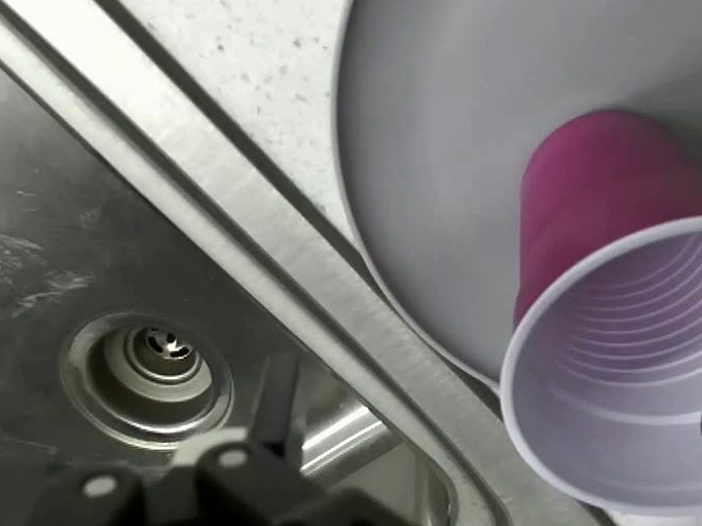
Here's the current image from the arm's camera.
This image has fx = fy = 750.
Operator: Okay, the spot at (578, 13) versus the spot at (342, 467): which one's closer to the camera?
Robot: the spot at (578, 13)
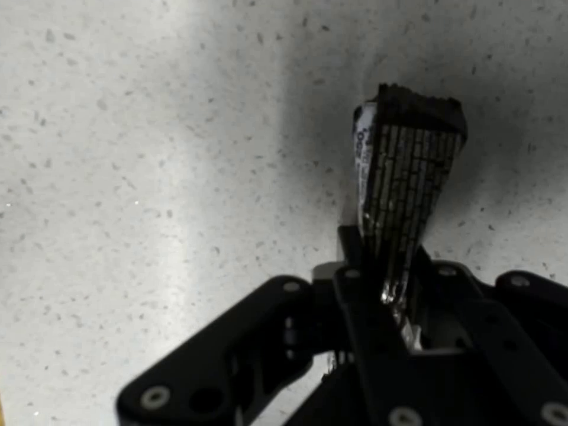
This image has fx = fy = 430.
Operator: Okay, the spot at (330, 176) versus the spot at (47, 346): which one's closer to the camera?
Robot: the spot at (330, 176)
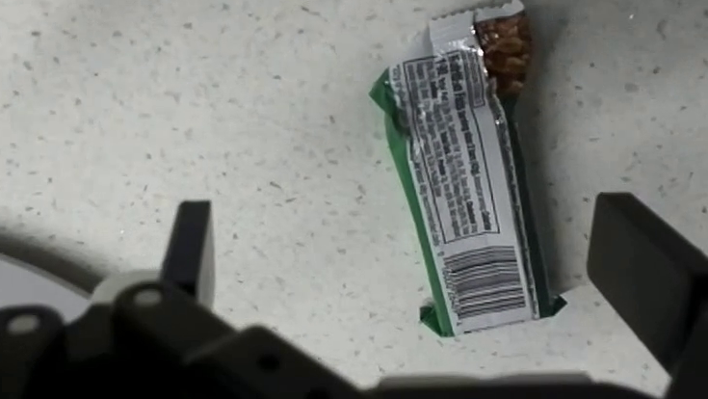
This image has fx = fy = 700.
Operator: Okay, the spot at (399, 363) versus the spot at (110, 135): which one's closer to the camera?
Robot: the spot at (110, 135)
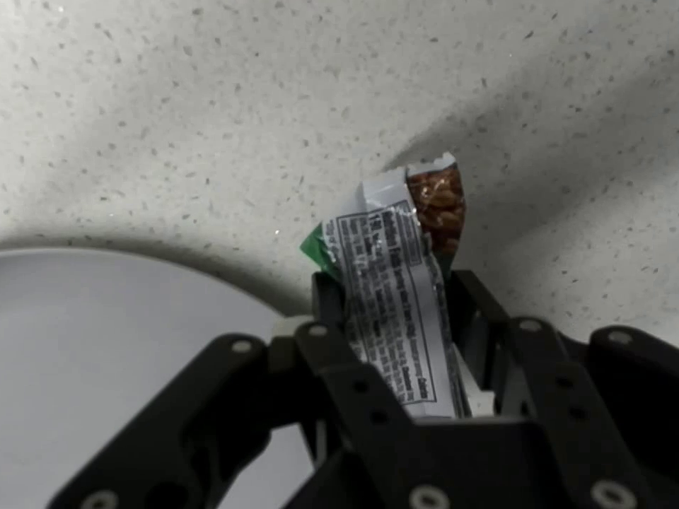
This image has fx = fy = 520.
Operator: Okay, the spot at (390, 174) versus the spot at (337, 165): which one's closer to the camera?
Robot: the spot at (390, 174)
